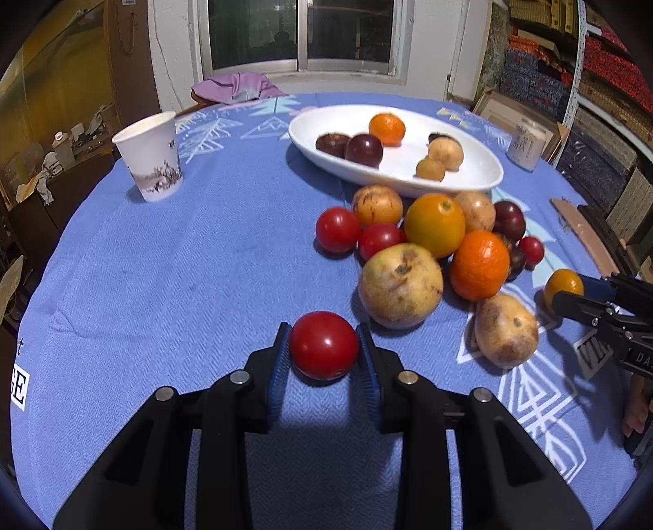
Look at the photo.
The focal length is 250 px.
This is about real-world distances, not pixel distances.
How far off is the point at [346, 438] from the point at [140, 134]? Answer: 276 millimetres
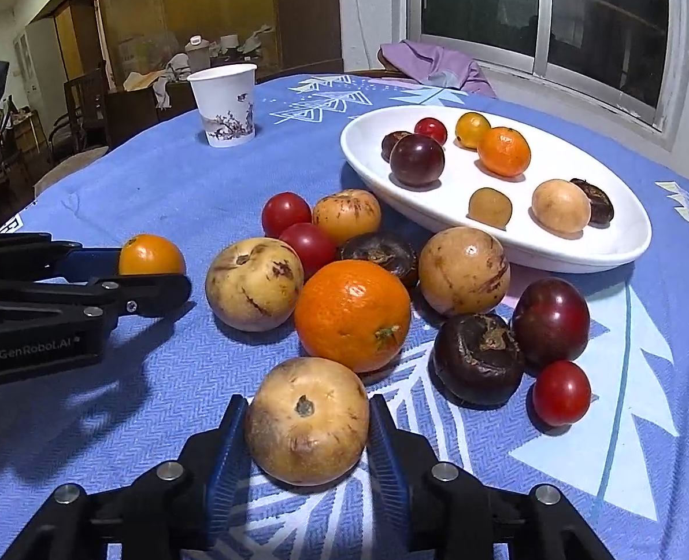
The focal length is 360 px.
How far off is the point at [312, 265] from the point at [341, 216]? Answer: 34 millimetres
